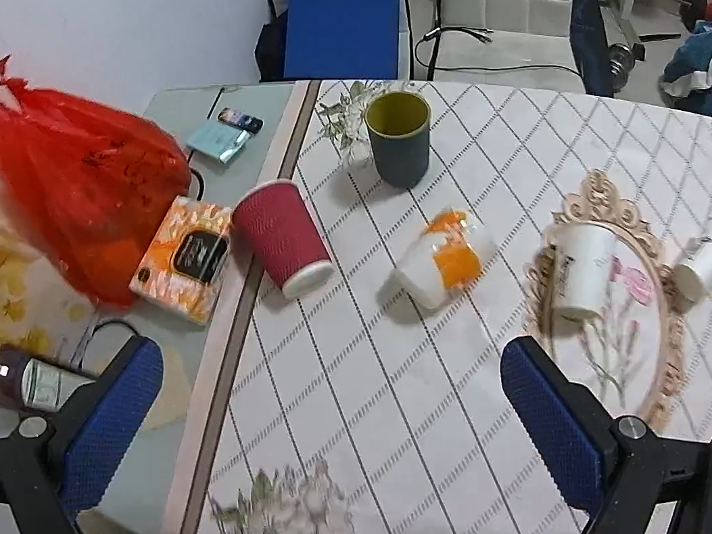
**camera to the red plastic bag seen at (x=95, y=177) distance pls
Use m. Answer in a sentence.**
In camera coordinates, the red plastic bag seen at (x=95, y=177) has a depth of 0.432 meters.

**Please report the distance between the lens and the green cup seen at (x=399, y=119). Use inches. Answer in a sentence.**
Relative to the camera, the green cup seen at (x=399, y=119) sits at a depth of 18.2 inches.

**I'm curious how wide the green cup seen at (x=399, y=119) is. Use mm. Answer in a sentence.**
For the green cup seen at (x=399, y=119), the width is 62 millimeters.

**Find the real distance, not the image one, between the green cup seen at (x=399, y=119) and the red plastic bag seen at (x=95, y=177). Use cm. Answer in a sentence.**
The green cup seen at (x=399, y=119) and the red plastic bag seen at (x=95, y=177) sit about 36.1 centimeters from each other.

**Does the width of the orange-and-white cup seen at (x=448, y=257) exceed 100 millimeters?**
Nope

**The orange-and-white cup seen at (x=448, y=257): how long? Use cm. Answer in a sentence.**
Lengthwise, the orange-and-white cup seen at (x=448, y=257) comes in at around 9.6 centimeters.

